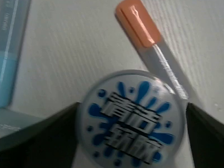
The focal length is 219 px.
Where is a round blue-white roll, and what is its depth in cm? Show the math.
Position in the image: (130, 122)
Opposite edges: (87, 93), (174, 153)
Size in pixels = √((174 − 87)² + (153 − 93)²) = 106 px
True size ≈ 6.1 cm
Depth = focal length × true size ÷ size in pixels = 219 × 6.1 ÷ 106 = 12.6 cm
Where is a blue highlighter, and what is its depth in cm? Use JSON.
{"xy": [2, 59], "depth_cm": 17.2}
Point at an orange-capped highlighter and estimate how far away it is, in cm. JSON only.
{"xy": [139, 23], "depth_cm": 17.9}
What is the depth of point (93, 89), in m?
0.123
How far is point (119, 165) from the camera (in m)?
0.125
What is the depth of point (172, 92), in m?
0.127
